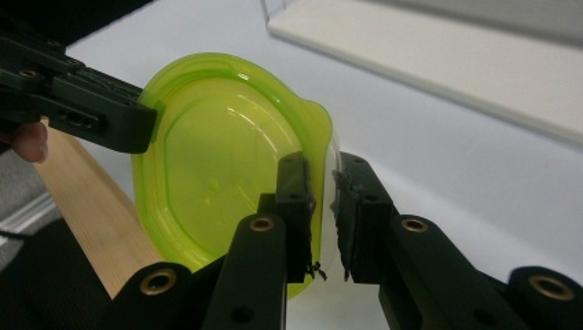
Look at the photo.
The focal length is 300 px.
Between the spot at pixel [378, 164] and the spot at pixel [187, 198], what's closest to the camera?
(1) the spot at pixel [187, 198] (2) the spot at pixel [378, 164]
(1)

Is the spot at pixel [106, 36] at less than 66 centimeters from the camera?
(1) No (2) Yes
(2)

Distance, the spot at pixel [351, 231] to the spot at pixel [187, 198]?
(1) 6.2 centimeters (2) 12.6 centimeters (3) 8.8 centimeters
(3)

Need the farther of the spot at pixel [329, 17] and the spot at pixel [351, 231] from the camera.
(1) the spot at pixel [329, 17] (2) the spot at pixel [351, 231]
(1)

